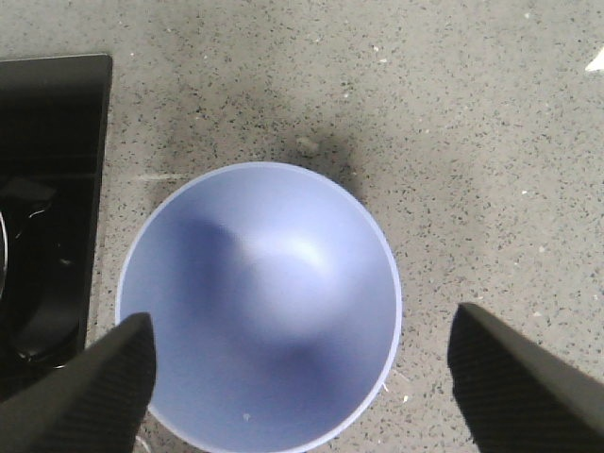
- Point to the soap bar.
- I'd need a view that shows the soap bar, and this one doesn't.
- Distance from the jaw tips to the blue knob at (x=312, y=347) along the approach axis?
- I don't see the blue knob anywhere in the frame.
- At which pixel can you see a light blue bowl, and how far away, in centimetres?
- (x=256, y=302), 30.2 centimetres
